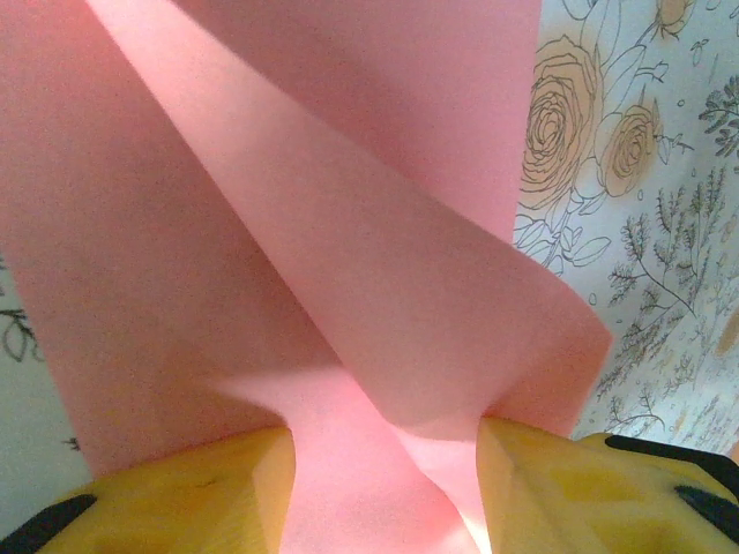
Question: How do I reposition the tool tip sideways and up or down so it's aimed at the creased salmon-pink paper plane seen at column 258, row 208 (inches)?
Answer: left: 0.8; up: 2.0

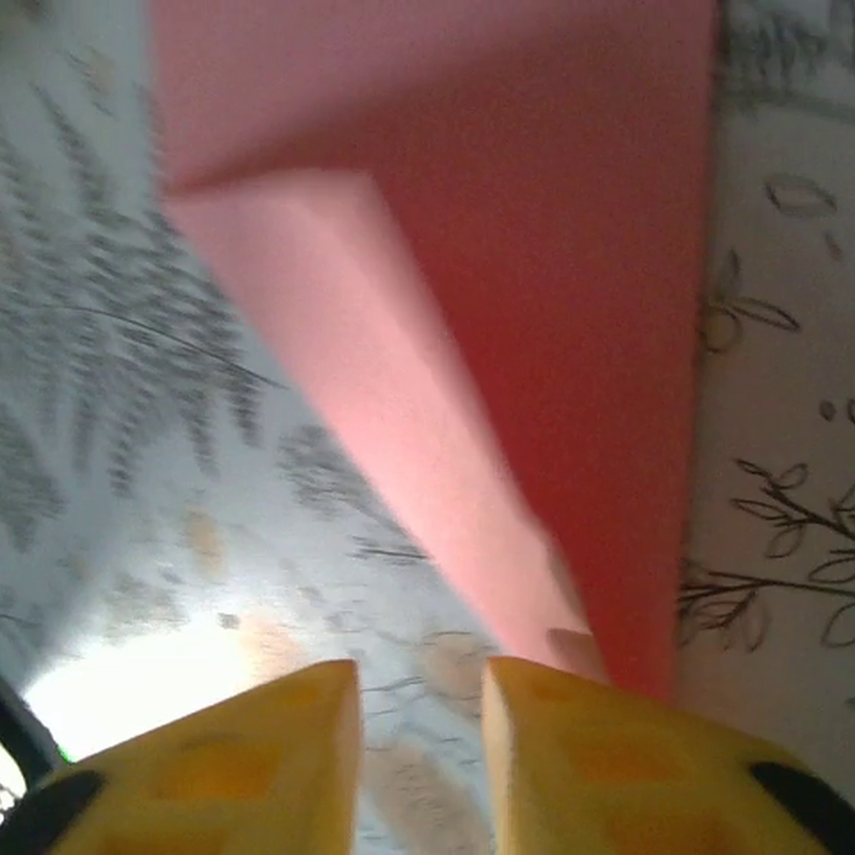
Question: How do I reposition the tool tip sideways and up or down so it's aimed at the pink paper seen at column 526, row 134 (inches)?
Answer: right: 0.5; up: 2.7

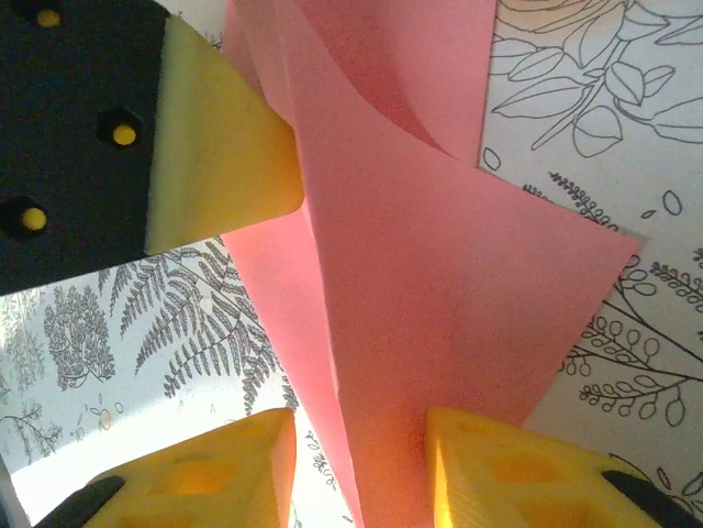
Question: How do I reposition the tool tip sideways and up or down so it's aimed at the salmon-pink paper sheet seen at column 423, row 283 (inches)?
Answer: right: 0.6; up: 1.1

